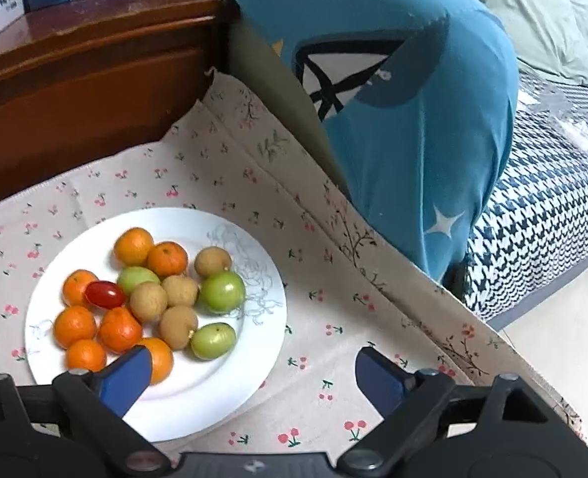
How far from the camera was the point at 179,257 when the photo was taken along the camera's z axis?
27.4cm

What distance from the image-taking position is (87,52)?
0.992ft

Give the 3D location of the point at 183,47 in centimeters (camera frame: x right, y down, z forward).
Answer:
(-11.4, -21.1, 35.4)

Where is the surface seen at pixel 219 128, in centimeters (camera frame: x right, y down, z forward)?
(-7.5, -11.5, 36.6)

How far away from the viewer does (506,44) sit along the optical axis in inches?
5.95

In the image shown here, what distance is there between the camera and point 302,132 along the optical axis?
0.963ft

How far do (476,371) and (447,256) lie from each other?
0.084m

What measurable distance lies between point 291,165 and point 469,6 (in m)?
0.190

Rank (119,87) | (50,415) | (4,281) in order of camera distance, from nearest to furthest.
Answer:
(50,415) → (4,281) → (119,87)

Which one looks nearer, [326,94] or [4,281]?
[326,94]

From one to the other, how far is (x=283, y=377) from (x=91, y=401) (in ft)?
0.605

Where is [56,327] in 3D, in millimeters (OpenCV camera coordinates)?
(-167, 61, 218)

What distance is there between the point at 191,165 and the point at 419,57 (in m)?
0.284

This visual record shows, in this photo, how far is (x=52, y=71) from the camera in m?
0.295

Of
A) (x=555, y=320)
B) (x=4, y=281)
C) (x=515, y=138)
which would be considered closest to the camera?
(x=4, y=281)

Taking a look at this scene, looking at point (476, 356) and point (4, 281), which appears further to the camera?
point (4, 281)

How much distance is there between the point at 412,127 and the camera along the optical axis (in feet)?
0.601

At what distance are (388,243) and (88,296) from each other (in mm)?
213

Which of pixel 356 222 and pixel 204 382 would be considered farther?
pixel 356 222

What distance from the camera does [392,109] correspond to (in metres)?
0.190

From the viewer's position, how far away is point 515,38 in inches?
27.08

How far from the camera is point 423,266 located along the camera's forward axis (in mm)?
227

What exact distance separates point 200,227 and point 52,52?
23.6 cm
